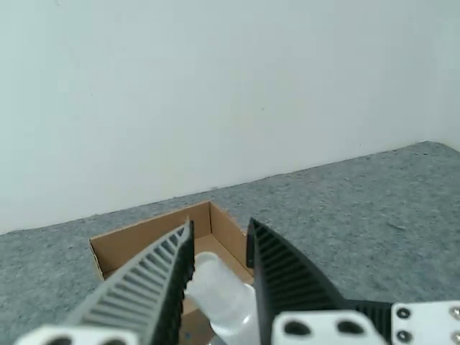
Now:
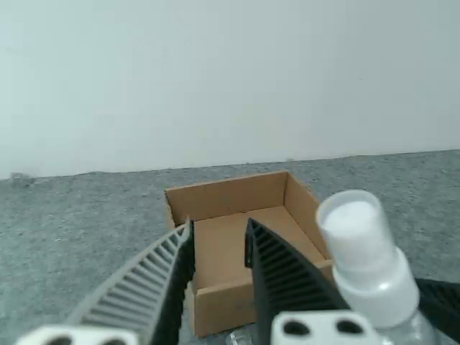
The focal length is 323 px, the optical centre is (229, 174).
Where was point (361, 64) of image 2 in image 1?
[262, 96]
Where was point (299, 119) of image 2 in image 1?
[217, 150]
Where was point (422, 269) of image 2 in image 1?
[336, 270]
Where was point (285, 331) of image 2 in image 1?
on the gripper
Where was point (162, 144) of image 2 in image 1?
[84, 192]
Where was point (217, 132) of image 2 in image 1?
[140, 172]
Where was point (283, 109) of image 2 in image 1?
[200, 143]
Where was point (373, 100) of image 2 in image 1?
[278, 125]
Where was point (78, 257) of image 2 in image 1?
[4, 325]
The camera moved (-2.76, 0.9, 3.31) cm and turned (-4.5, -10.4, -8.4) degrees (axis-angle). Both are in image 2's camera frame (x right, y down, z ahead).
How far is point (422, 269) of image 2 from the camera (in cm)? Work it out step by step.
Match in image 1: (336, 270)
Lens distortion: small
With the camera's turn undone = (336, 270) rotated by (4.5, 10.4, 8.4) degrees = (388, 269)
Disparity in x = 388 - 422 = -34 px
Pixels from centre = 388 - 229 = 159 px
Depth = (focal length * move right - pixels from centre * move ahead) / disparity = (323 * (-2.76) - 159 * 3.31) / (-34) = (-891.48 - 526.29) / (-34) = -1417.77 / (-34) = 41.7 cm
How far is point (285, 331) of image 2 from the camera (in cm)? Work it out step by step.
Match in image 1: it moves with the camera, so can't triangulate
Depth ≈ 7.6 cm
